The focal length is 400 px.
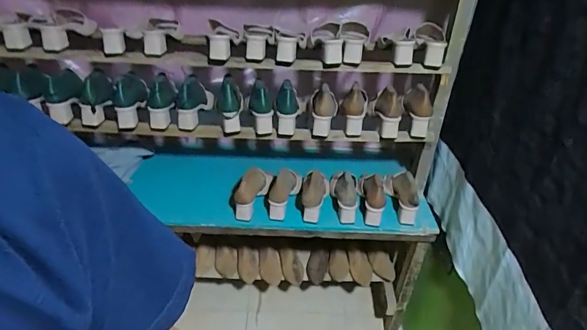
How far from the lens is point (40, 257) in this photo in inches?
8.26

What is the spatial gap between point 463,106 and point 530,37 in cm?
31.5

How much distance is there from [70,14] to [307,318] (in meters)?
1.423

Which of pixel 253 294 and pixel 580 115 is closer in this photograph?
pixel 580 115

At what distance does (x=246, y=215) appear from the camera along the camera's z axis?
3.978 ft

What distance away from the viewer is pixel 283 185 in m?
1.303

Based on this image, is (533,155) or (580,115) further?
(533,155)

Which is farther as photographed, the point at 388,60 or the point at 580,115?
the point at 388,60

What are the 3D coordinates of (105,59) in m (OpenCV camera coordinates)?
(-0.498, -0.278, 1.072)

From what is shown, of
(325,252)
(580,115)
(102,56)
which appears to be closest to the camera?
(580,115)

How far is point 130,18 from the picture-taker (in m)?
1.269

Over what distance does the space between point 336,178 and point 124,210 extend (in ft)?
3.563

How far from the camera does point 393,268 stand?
1.567 m

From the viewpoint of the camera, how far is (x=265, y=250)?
5.285ft

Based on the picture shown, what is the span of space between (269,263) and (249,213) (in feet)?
1.478

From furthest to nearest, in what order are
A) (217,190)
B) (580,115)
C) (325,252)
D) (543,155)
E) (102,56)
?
(325,252)
(217,190)
(102,56)
(543,155)
(580,115)

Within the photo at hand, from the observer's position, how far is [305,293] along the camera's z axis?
1.801 m

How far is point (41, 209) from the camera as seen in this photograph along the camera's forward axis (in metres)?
0.208

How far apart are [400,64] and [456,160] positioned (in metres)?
0.366

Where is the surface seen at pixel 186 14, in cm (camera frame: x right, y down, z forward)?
(-30.6, -42.9, 115.3)

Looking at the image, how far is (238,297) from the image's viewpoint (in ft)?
5.809

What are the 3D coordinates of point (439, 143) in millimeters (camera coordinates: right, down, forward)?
(474, -69, 1313)

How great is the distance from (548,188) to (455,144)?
19.03 inches
